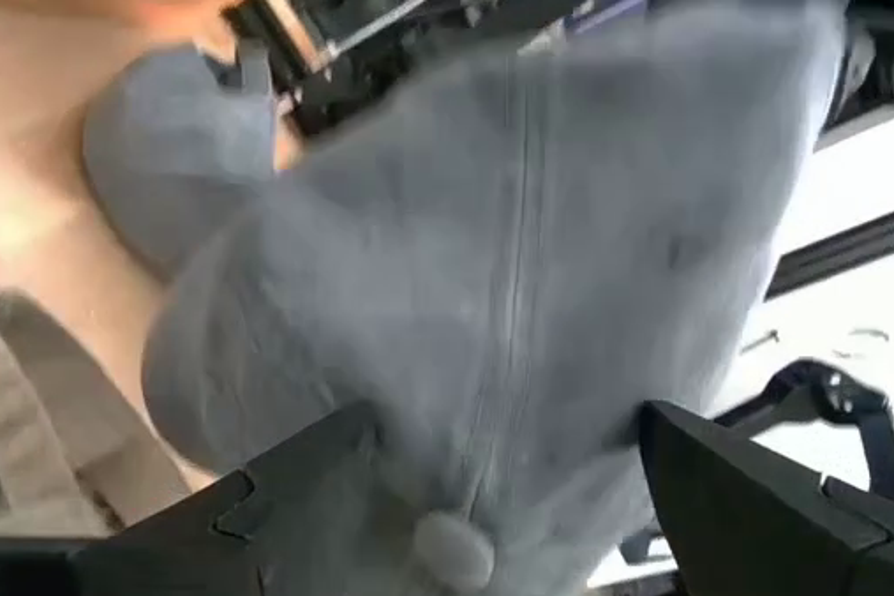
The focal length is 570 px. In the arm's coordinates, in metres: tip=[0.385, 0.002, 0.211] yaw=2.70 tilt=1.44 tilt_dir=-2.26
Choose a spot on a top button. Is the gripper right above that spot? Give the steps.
Top button: at (450, 547)
Where the gripper would land: (490, 422)
Error right in the image: about 0.012 m (as if seen from straight overhead; perspective puts the point's pixel left of the landing spot)
Error up in the image: about -0.015 m
Image right, in the arm's axes = (cos(yaw), sin(yaw)) = (cos(2.70), sin(2.70)) = (-0.904, 0.427)
Image up, in the arm's axes = (-sin(yaw), cos(yaw)) = (-0.427, -0.904)
Move = error right * image right + error up * image up = 0.012 * (-0.904, 0.427) + (-0.015) * (-0.427, -0.904) = (-0.004, 0.019) m
Target = tip + move = (0.385, 0.002) + (-0.004, 0.019) = (0.381, 0.021) m
Distance to move = sqrt((-0.004)^2 + 0.019^2) = 0.019 m
Lined up (within 0.02 m)? 0.019 < 0.02, so yes
